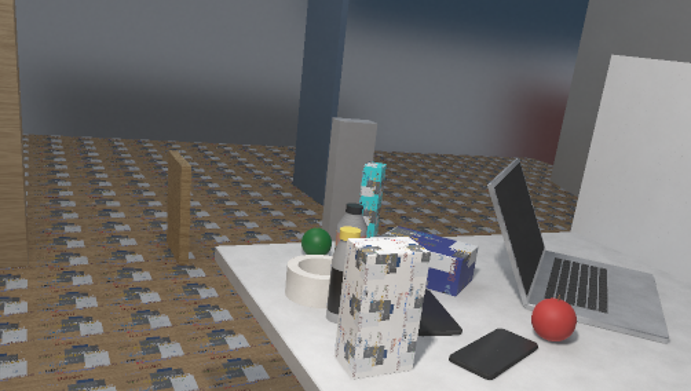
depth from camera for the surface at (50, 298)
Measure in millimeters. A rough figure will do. 2237mm
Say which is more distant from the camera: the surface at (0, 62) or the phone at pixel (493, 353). the surface at (0, 62)
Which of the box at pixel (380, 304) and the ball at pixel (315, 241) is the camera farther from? the ball
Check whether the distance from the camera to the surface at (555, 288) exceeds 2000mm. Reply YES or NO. NO
